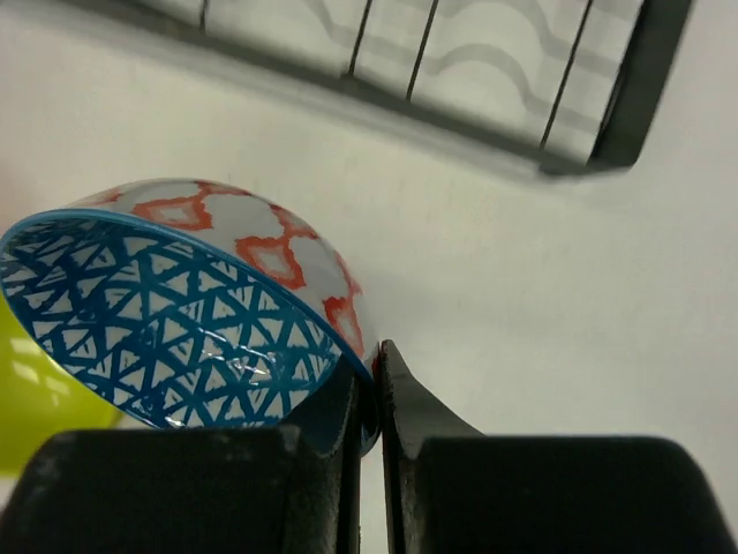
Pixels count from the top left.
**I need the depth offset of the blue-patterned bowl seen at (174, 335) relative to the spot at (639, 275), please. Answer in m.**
-0.154

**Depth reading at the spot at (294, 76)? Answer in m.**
0.277

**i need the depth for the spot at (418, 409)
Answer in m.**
0.088

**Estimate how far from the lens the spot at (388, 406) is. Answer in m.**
0.091

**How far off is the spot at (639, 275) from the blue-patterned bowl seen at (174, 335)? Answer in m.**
0.302

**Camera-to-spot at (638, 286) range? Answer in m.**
0.320

